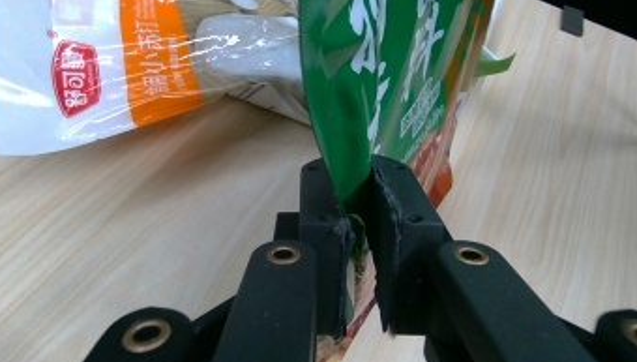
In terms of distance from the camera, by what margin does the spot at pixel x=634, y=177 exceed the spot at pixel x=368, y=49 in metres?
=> About 0.219 m
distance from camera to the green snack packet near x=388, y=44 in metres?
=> About 0.081 m
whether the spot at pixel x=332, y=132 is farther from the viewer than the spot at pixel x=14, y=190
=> No
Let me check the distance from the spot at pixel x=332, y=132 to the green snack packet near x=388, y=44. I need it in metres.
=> About 0.023 m
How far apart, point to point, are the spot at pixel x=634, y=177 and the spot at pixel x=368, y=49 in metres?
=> About 0.310 m
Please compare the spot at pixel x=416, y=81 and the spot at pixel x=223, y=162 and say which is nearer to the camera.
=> The spot at pixel x=416, y=81
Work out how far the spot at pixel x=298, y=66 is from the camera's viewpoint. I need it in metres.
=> About 0.248 m
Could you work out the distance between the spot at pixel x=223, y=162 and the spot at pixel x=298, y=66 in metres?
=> About 0.075 m
